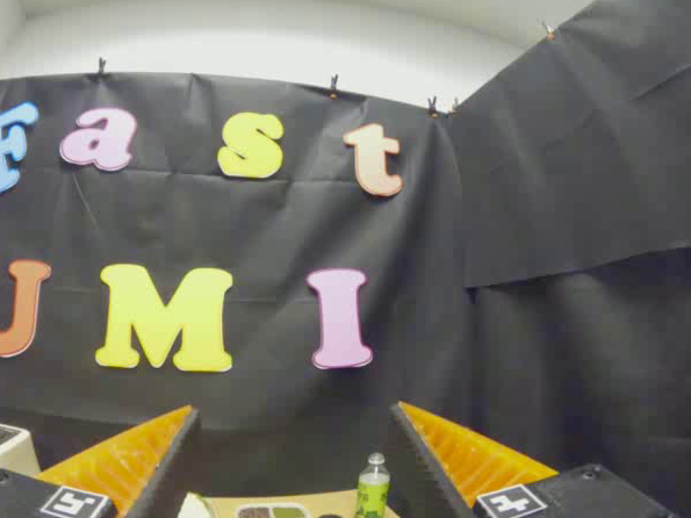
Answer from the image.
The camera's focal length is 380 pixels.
pixel [178, 152] ↔ pixel [318, 27] distance (meters):
1.132
distance pixel [242, 144] to the small green plastic bottle at [371, 490] (meters):
1.045
range to the small green plastic bottle at [371, 490] (meters):
0.573
viewer distance to pixel [242, 144] (meters):
1.018
nearer of pixel [452, 394] and pixel [318, 27]:
pixel [452, 394]
pixel [178, 152] or pixel [288, 71] farther away:
pixel [288, 71]
dist pixel [198, 240] to pixel [551, 438] (meters):
1.081
depth to pixel [198, 240] (meters):
0.927
